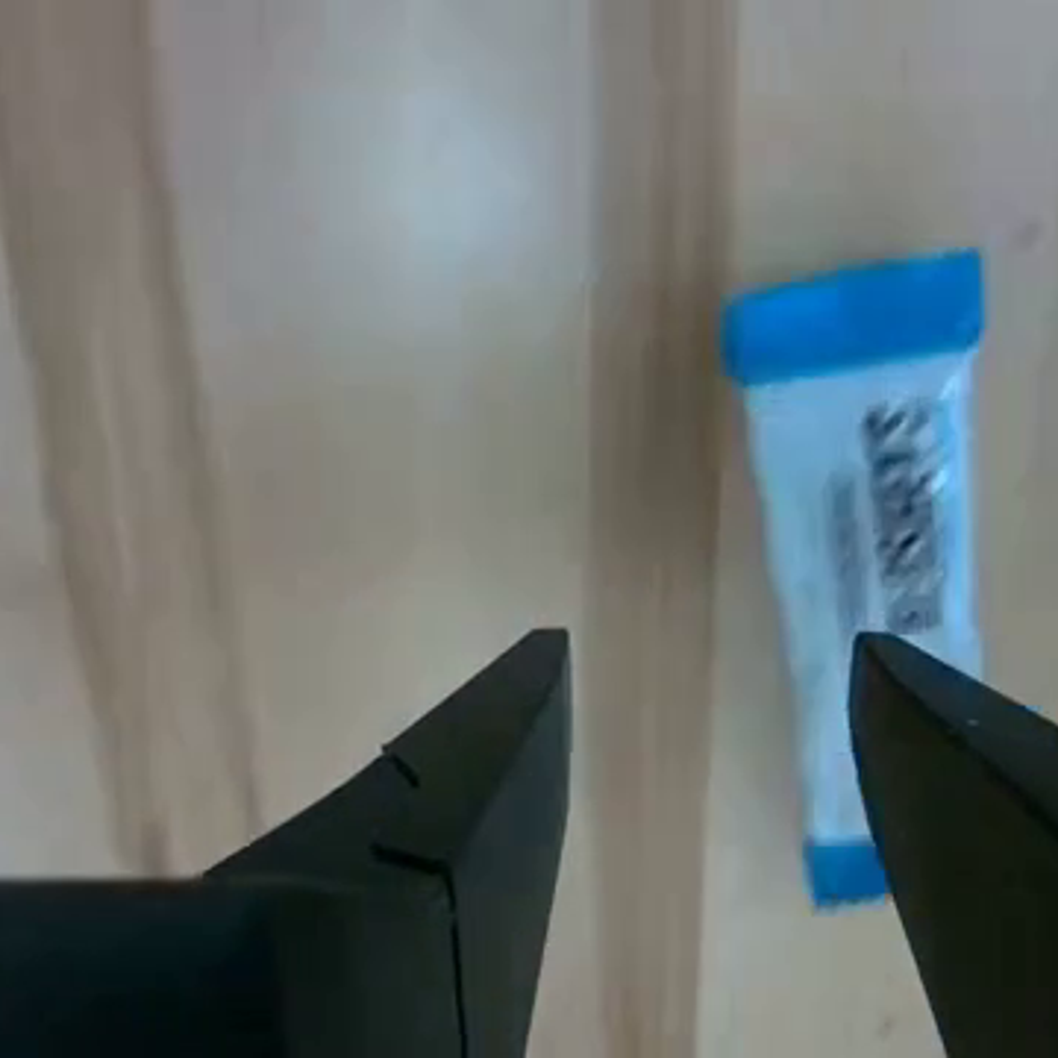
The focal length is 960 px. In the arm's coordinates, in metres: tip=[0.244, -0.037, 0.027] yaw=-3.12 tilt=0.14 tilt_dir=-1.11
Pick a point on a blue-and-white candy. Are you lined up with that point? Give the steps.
Blue-and-white candy: at (868, 559)
Going straight down, the gripper lands at: (730, 599)
Error right in the picture ≈ 0.018 m
Error up in the picture ≈ 0.010 m
Picture right, in the arm's axes = (cos(yaw), sin(yaw)) = (cos(-3.12), sin(-3.12)) = (-1.000, -0.022)
Picture up, in the arm's axes = (-sin(yaw), cos(yaw)) = (0.022, -1.000)
Move = error right × picture right + error up × picture up = 0.018 × (-1.000, -0.022) + 0.010 × (0.022, -1.000) = (-0.018, -0.010) m
Goal = tip + move = (0.244, -0.037) + (-0.018, -0.010) = (0.226, -0.047) m
Length of the move = √((-0.018)² + (-0.010)²) = 0.021 m
Lined up (within 0.02 m)? 0.021 ≥ 0.02, so no
